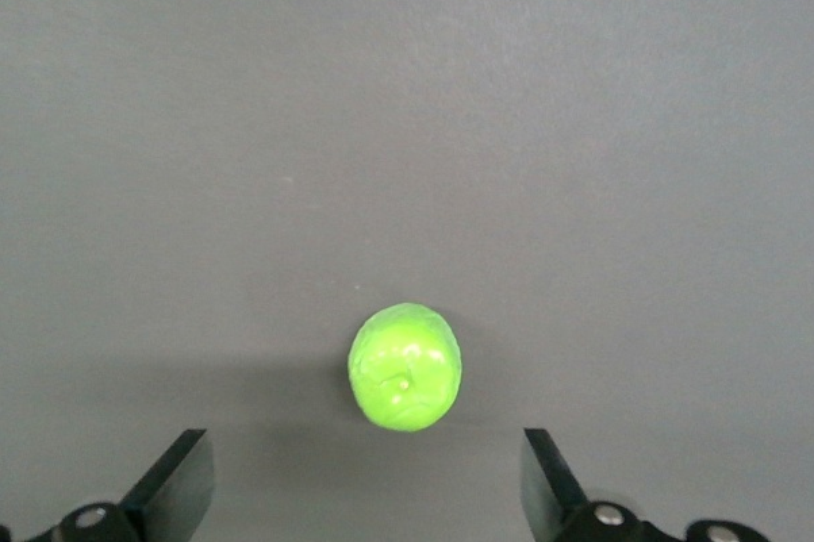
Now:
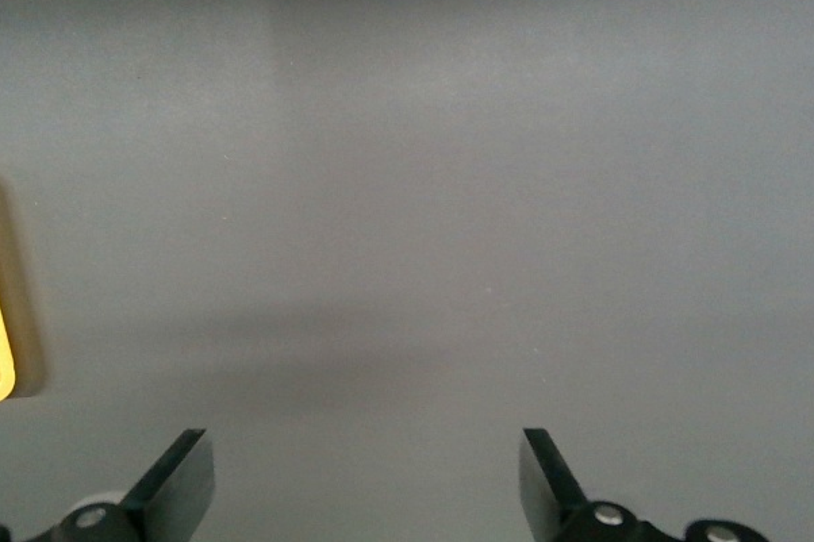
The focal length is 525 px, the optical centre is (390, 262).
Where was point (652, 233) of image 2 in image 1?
[555, 111]
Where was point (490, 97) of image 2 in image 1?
out of view
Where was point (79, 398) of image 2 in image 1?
out of view
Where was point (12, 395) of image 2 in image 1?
out of view
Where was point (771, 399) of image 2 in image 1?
[726, 409]
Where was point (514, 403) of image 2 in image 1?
[321, 369]
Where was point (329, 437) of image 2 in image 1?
[28, 392]
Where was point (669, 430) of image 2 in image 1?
[565, 443]
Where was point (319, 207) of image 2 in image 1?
[36, 9]
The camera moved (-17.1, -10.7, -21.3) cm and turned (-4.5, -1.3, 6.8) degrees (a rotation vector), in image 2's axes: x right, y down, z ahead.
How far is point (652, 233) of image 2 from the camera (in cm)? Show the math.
Match in image 1: (555, 111)
Lens distortion: small
With the camera's turn undone = (555, 111) rotated by (4.5, 1.3, -6.8) degrees = (551, 44)
Shift in y = 44 − 233 = -189 px
Pixels from centre = 44 − 262 = -218 px
Depth = (focal length × move down − pixels from centre × move ahead) ÷ shift = (525 × (-10.7) − (-218) × (-21.3)) ÷ (-189) = (-5617.5 − 4643.4) ÷ (-189) = -10260.9 ÷ (-189) = 54.3 cm
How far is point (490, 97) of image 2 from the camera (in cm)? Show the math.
Match in image 1: out of view, so can't triangulate
Estimated depth ≈ 51.8 cm
